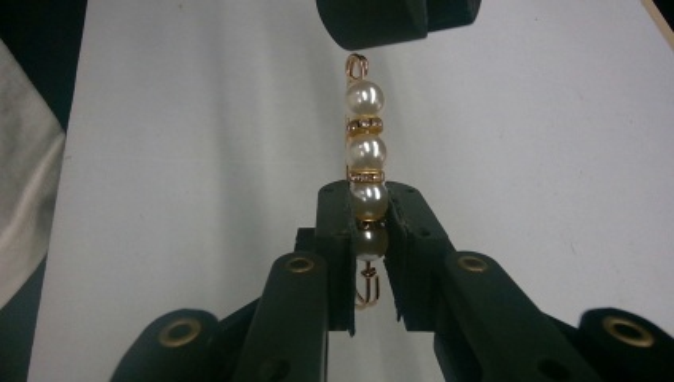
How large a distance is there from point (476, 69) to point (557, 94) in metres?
0.07

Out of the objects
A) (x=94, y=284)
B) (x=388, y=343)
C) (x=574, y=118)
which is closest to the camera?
(x=94, y=284)

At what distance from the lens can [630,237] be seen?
20.9cm

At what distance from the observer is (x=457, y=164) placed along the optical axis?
18.9 cm

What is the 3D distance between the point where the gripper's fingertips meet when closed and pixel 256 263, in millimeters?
51

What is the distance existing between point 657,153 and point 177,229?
32.9 centimetres

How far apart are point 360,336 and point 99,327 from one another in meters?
0.09

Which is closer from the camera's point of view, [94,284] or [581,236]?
[94,284]

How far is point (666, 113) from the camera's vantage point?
28.6 cm

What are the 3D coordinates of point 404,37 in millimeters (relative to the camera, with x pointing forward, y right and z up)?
(78, 16, 35)

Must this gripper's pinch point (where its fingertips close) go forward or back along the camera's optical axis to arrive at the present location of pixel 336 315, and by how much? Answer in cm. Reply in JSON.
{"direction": "back", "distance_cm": 3.9}

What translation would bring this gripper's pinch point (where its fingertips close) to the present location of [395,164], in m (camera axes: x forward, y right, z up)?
(0.064, 0.021, 0.020)

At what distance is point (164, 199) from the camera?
134mm

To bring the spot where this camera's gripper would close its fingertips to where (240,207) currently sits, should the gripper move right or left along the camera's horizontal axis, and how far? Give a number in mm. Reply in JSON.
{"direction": "left", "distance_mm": 48}

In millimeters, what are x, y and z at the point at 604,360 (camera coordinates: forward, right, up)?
(50, 39, -25)

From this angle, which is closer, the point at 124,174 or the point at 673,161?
the point at 124,174

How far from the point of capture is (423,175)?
0.18m

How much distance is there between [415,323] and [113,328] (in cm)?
9.9

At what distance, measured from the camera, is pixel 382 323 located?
0.14 metres

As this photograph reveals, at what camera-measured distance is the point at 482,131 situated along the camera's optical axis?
20.7 centimetres

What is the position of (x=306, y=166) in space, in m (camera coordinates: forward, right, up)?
(0.159, -0.014, 0.011)

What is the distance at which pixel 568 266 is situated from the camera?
185 millimetres

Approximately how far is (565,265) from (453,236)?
6.9cm

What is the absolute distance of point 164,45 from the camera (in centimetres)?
16.2

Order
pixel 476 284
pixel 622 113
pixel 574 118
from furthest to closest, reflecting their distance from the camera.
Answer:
pixel 622 113 → pixel 574 118 → pixel 476 284

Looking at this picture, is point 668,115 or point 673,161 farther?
point 668,115

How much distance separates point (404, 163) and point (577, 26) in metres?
0.25
